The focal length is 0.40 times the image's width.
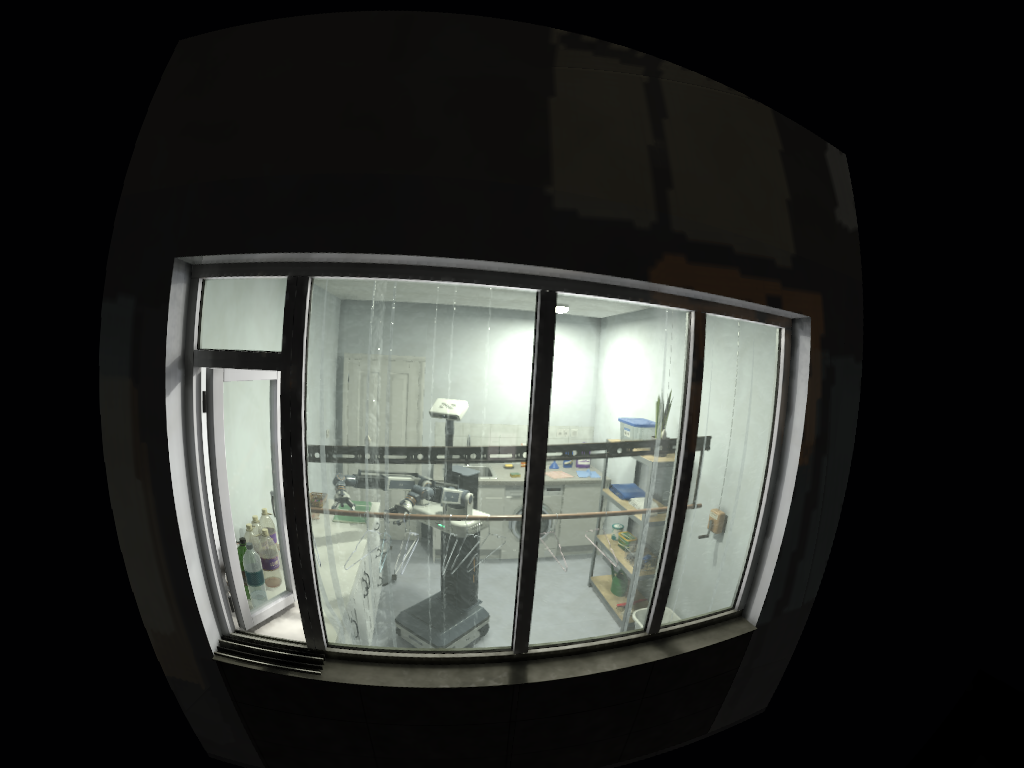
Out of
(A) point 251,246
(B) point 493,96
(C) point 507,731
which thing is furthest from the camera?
(C) point 507,731

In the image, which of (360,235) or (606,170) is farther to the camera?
(606,170)

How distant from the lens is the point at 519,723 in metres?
1.30

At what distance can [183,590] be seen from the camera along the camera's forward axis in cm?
101.5

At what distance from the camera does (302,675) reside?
1.11 m

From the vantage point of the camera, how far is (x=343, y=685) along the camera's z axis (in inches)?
45.35

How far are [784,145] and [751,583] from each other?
2.12 m

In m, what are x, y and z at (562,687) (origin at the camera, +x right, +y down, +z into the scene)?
(0.205, 1.233, 1.318)

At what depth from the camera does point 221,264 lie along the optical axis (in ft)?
3.59

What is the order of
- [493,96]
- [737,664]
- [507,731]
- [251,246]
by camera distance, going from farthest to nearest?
[737,664]
[507,731]
[493,96]
[251,246]

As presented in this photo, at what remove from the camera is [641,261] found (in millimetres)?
1240

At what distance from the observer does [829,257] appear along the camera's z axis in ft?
4.68

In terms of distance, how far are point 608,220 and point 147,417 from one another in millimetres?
1678

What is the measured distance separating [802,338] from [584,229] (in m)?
1.13

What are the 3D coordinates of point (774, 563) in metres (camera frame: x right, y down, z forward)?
(1.229, 0.840, 1.491)

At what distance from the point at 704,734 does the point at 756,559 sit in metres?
1.21

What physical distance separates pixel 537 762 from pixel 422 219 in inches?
92.52

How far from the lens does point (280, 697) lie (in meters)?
1.10

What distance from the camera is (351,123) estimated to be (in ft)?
3.39

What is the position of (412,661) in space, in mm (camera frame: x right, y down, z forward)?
(-395, 1102, 1315)

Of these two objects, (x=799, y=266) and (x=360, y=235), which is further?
(x=799, y=266)

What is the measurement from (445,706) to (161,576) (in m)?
1.21

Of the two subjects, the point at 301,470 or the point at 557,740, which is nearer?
the point at 301,470
